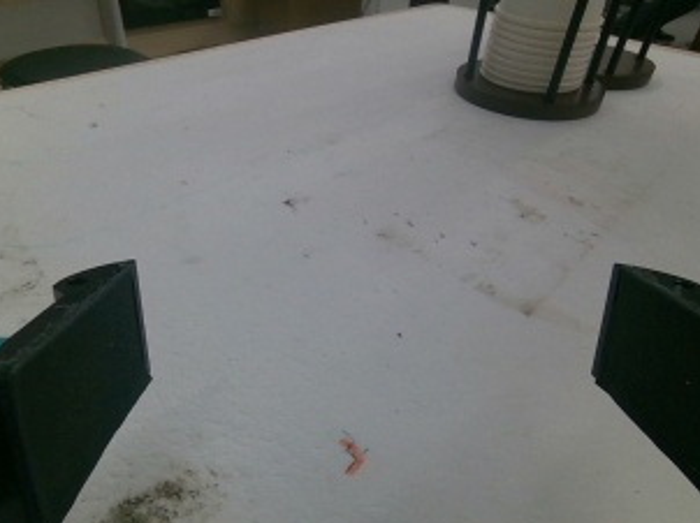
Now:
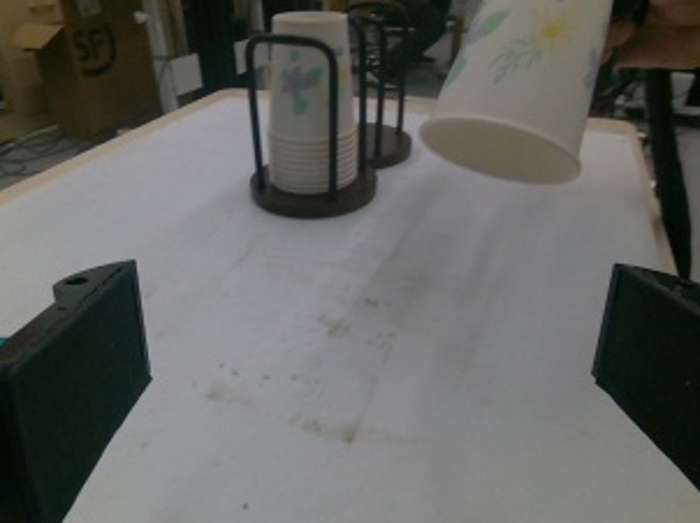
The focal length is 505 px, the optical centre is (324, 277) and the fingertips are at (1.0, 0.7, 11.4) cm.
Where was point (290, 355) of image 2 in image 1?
[473, 223]
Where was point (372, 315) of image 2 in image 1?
[574, 213]
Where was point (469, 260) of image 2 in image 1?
out of view
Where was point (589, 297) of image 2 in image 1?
out of view
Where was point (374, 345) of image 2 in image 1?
[572, 239]
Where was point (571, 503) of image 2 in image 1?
out of view
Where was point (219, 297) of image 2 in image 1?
[404, 158]
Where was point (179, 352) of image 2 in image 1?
[355, 194]
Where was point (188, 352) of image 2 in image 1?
[364, 196]
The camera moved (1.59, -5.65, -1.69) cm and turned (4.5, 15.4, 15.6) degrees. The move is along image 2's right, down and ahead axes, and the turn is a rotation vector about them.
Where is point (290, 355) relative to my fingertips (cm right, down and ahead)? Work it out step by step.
Same point in image 1: (473, 223)
Lens distortion: small
With the camera's turn undone = (473, 223) rotated by (-4.5, -15.4, -15.6) degrees = (321, 246)
Disparity in y = 246 - 355 = -109 px
Pixels from centre = 246 - 277 = -31 px
Depth = (focal length × move down - pixels from centre × move ahead) / disparity = (505 × (-5.65) - (-31) × (-1.69)) / (-109) = (-2853.25 - 52.39) / (-109) = -2905.64 / (-109) = 26.7 cm
Right of the camera = (x - centre x) × depth / focal length = (290 - 324) × 26.7 / 505 = -1.8 cm
Down from the camera = (y - centre y) × depth / focal length = (355 - 277) × 26.7 / 505 = 4.1 cm
Offset = (right, down, depth) - fingertips = (-1.8, 4.1, 26.7) - (1.0, 0.7, 11.4) = (-2.8, 3.4, 15.3) cm
Is that point where the fingertips would close? no
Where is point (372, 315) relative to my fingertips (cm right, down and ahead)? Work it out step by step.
Same point in image 1: (574, 213)
Lens distortion: small
With the camera's turn undone = (574, 213) rotated by (-4.5, -15.4, -15.6) degrees = (403, 215)
Disparity in y = 215 - 315 = -100 px
Pixels from centre = 215 - 277 = -62 px
Depth = (focal length × move down - pixels from centre × move ahead) / disparity = (505 × (-5.65) - (-62) × (-1.69)) / (-100) = (-2853.25 - 104.78) / (-100) = -2958.03 / (-100) = 29.6 cm
Right of the camera = (x - centre x) × depth / focal length = (372 - 324) × 29.6 / 505 = 2.8 cm
Down from the camera = (y - centre y) × depth / focal length = (315 - 277) × 29.6 / 505 = 2.2 cm
Offset = (right, down, depth) - fingertips = (2.8, 2.2, 29.6) - (1.0, 0.7, 11.4) = (1.8, 1.5, 18.2) cm
Is that point where the fingertips would close? no
